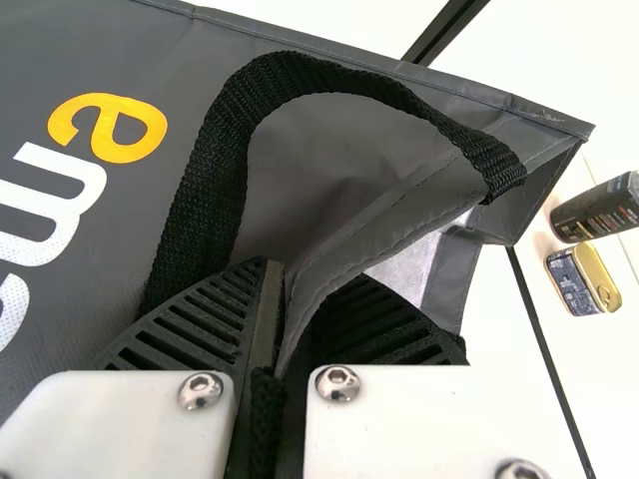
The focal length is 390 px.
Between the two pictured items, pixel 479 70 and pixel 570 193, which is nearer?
pixel 479 70

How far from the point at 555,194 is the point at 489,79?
0.854ft

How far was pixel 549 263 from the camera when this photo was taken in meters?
0.55

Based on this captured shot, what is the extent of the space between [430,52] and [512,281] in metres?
0.31

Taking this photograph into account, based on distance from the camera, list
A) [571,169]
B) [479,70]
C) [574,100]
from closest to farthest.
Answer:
[479,70], [574,100], [571,169]

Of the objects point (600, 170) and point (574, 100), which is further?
point (600, 170)

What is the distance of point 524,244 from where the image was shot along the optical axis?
0.55 m

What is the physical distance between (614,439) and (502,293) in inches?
9.28

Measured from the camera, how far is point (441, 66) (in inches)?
17.50

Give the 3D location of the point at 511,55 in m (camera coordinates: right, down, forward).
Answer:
(0.222, -0.206, 0.447)

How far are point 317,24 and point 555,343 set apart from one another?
484 mm

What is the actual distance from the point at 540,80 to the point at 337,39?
0.986 feet

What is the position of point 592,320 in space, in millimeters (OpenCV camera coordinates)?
(395, 127, 558)

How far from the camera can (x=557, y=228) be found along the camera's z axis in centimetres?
57.8

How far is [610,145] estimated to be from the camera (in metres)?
0.68

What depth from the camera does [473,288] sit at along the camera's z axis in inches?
18.66

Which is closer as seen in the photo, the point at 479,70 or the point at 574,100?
the point at 479,70

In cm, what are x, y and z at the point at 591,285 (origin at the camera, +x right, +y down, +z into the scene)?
(36.2, 7.0, 51.3)

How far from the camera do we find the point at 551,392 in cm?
47.4

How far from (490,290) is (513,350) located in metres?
0.07

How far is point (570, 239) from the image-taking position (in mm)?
570

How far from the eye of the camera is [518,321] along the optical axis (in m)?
0.49

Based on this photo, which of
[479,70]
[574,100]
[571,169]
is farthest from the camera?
[571,169]
